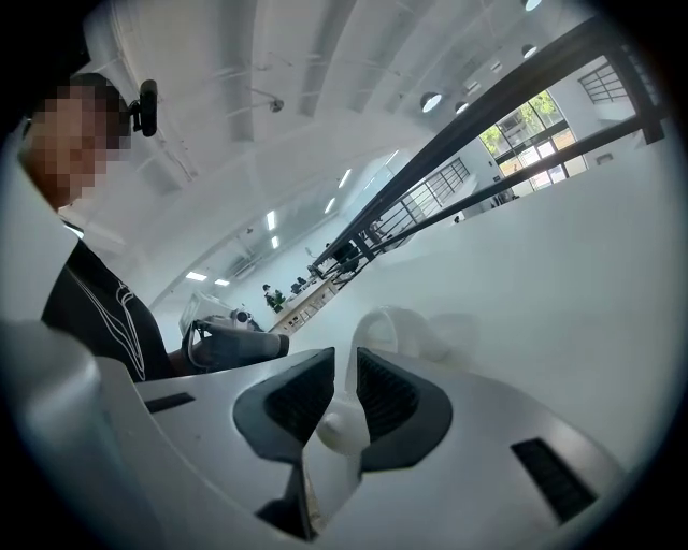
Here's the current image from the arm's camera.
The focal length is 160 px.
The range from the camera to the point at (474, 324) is 0.17 m.
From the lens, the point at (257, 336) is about 0.17 m away.
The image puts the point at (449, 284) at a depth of 0.27 m.
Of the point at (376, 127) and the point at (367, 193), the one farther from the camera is the point at (367, 193).
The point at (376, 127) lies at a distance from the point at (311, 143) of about 2.21 m.
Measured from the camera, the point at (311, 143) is 2.97 m away.
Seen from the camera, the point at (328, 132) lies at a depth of 3.12 m.
